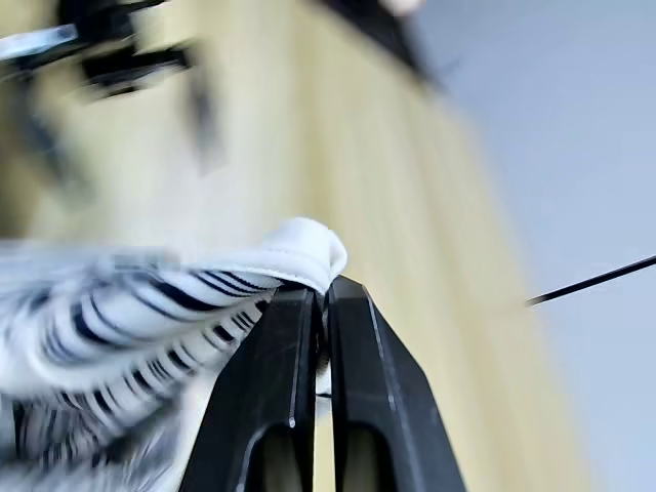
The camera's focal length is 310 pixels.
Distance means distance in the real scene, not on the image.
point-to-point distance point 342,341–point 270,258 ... 33 millimeters
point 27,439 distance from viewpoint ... 166 millimeters
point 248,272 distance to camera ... 87 millimeters
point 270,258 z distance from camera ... 85 millimeters
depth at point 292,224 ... 94 millimeters
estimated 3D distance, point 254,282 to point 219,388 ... 33 millimeters
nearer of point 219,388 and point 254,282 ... Point 219,388
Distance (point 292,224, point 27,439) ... 201 millimeters
